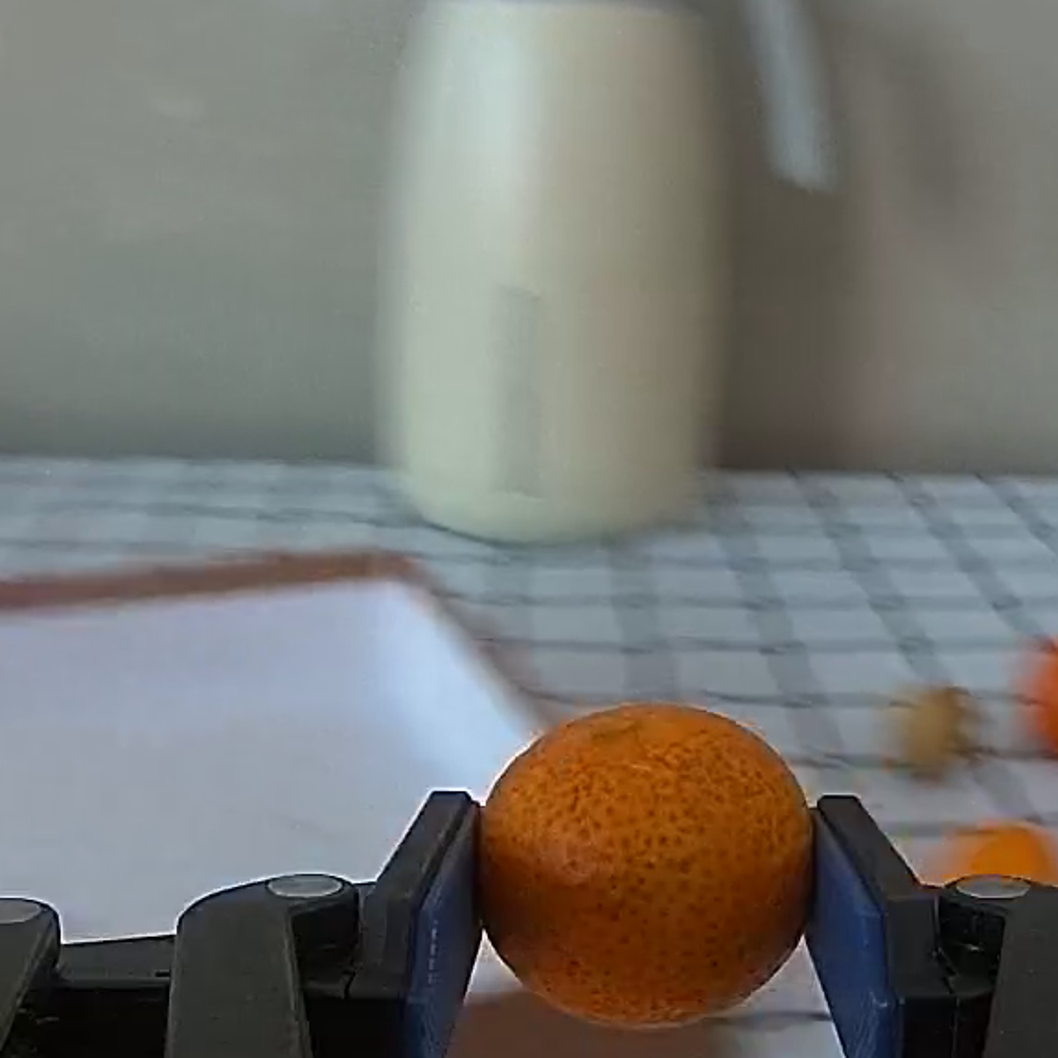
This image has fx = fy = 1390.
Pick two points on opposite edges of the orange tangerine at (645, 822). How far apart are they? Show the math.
Physical size ≈ 3.5 cm
Edges: (645, 703), (645, 1027)
Size in the image = 1027 - 703 = 324 px
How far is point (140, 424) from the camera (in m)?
0.680
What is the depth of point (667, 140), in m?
0.537
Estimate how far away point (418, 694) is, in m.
0.406
